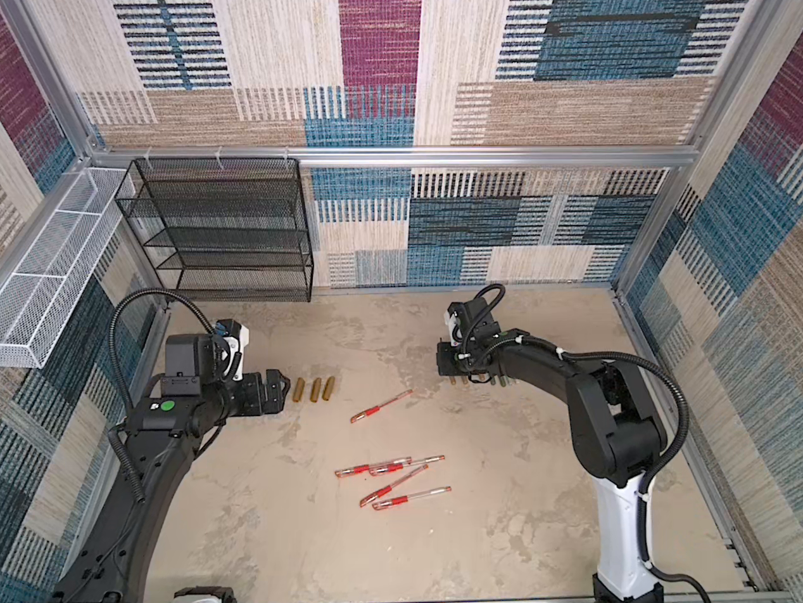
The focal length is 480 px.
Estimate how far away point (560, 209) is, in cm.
109.7
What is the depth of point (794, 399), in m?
0.76
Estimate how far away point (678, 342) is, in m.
1.05
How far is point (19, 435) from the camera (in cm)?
77.1
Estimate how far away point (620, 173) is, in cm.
102.4
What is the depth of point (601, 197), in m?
1.07
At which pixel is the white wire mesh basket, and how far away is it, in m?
(18, 326), 0.713 m
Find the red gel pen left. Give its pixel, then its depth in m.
(370, 470), 0.921 m
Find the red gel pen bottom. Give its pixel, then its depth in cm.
(391, 501), 88.8 cm
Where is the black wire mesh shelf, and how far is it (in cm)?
(240, 226), 111.4 cm
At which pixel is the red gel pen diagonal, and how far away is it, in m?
(384, 491), 0.902 m
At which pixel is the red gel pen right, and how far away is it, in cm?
(394, 465), 93.5 cm
